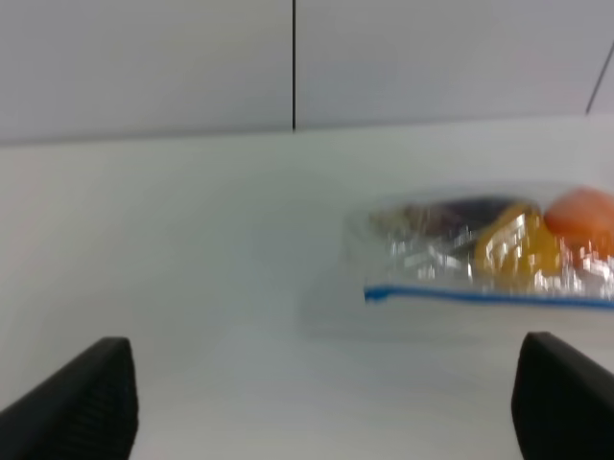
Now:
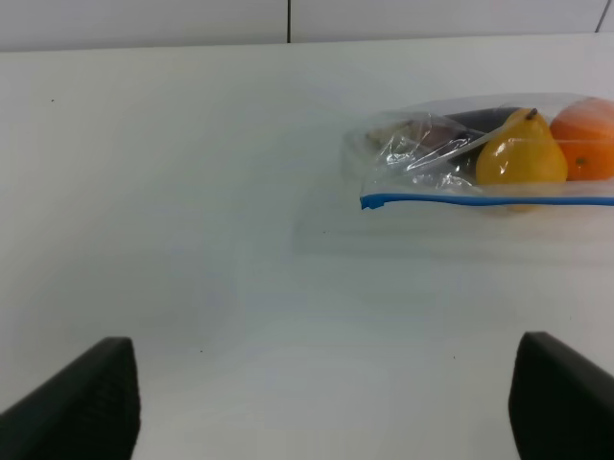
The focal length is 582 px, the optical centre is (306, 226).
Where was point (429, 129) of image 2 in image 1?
[428, 219]
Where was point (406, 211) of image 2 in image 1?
[407, 302]
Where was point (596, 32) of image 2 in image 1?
[587, 113]
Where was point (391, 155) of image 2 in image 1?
[394, 246]
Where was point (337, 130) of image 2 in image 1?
[340, 218]
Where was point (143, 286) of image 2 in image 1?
[154, 381]
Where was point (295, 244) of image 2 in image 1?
[301, 337]
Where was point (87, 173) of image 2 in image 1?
[101, 263]
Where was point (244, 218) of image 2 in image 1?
[251, 310]
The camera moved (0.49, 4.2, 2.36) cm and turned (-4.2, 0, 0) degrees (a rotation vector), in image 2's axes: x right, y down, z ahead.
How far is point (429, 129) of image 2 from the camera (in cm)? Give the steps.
Same point in image 1: (428, 219)
Lens distortion: small
With the camera's turn undone = (428, 219) rotated by (4.2, 0, 0) degrees = (428, 176)
Disparity in y = 176 − 129 = 47 px
Pixels from centre = 176 − 226 = -50 px
Depth = (focal length × move down − pixels from centre × move ahead) ÷ disparity = (582 × 4.2 − (-50) × 2.36) ÷ 47 = (2444.4 − (-118)) ÷ 47 = 2562.4 ÷ 47 = 54.5 cm
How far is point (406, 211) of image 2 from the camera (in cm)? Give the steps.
Same point in image 1: (407, 302)
Lens distortion: small
With the camera's turn undone = (407, 302) rotated by (4.2, 0, 0) degrees = (406, 259)
Disparity in y = 259 − 211 = 48 px
Pixels from centre = 259 − 226 = 33 px
Depth = (focal length × move down − pixels from centre × move ahead) ÷ disparity = (582 × 4.2 − 33 × 2.36) ÷ 48 = (2444.4 − 77.88) ÷ 48 = 2366.52 ÷ 48 = 49.3 cm
